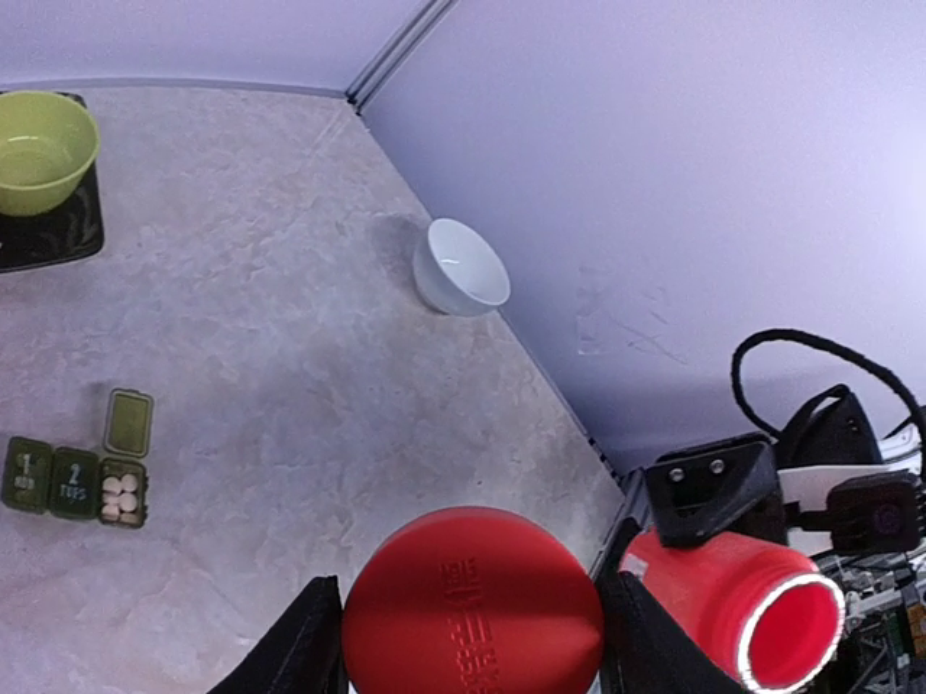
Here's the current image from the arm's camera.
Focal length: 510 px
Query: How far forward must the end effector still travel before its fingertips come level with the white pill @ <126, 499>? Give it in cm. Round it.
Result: 12 centimetres from the fingertips.
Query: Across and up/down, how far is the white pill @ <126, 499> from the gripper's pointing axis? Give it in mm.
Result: Shift 195 millimetres to the left and 97 millimetres down.
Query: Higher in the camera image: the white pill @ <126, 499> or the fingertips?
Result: The white pill @ <126, 499> is higher in the camera image.
